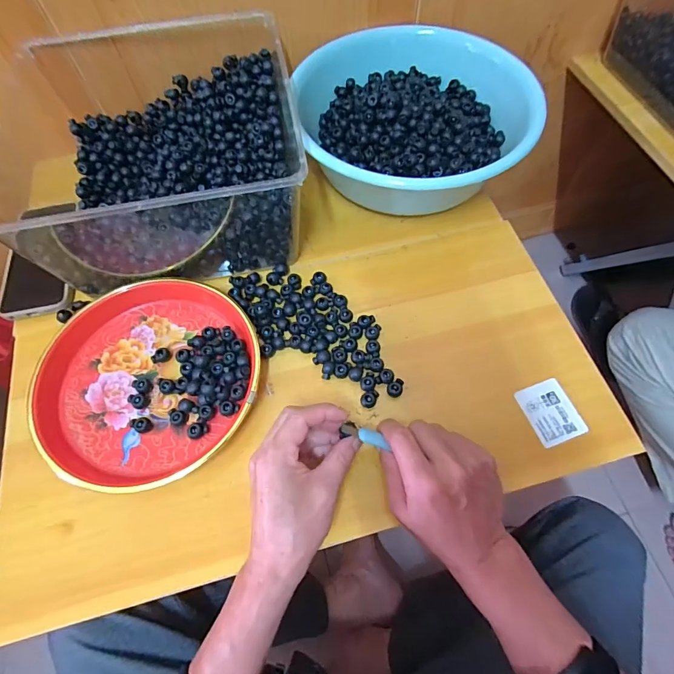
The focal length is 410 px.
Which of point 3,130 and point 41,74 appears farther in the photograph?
point 3,130

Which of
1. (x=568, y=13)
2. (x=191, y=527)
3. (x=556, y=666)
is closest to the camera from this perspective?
(x=556, y=666)

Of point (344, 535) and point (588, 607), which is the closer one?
point (344, 535)

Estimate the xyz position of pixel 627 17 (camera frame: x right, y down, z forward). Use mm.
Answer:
(391, -430, 550)

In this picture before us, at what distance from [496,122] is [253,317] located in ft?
1.276

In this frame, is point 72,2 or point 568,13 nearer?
point 72,2

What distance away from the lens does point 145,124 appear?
525 mm

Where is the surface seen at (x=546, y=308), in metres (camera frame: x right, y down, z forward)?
(0.226, -0.031, 0.441)

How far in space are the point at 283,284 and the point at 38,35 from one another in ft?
1.217

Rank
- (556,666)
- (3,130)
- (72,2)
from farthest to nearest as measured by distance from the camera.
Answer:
(3,130) → (72,2) → (556,666)

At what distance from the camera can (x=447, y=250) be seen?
0.477 m

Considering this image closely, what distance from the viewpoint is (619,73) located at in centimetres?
58.1

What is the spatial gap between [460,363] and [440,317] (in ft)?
0.178

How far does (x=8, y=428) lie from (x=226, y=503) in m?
0.227

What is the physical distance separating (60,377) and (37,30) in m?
0.369

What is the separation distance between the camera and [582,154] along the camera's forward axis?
83.3cm

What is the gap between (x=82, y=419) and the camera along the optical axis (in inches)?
15.95

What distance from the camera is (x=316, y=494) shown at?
12.41 inches

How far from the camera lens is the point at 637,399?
676mm

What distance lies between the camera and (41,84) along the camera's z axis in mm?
474

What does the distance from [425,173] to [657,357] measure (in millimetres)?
486

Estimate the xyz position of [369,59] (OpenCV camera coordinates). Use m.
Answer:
(0.042, -0.361, 0.531)

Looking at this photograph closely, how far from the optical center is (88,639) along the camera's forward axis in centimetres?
46.5
